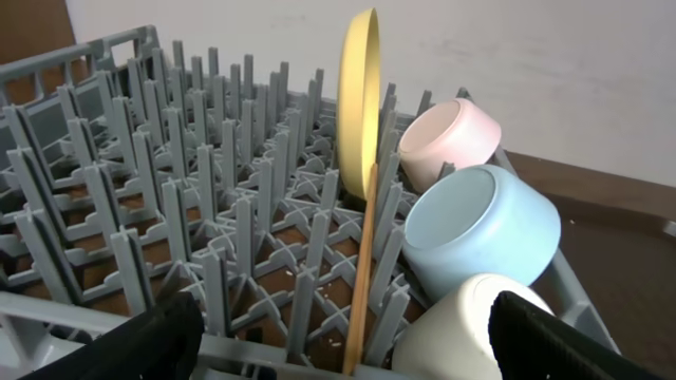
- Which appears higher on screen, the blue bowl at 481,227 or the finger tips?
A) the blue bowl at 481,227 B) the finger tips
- A
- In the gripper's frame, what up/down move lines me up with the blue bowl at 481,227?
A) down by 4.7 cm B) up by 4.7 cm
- A
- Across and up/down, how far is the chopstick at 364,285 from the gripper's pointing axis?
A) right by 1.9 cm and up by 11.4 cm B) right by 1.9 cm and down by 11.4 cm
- B
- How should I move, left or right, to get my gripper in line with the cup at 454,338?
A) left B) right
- B
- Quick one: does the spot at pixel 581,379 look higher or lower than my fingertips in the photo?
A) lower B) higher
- A
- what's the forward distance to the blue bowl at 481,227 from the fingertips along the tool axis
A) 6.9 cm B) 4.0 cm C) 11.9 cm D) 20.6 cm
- C
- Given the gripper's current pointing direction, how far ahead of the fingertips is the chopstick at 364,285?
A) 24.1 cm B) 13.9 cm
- B
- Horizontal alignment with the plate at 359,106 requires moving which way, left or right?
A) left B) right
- B
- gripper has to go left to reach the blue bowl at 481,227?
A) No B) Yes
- A
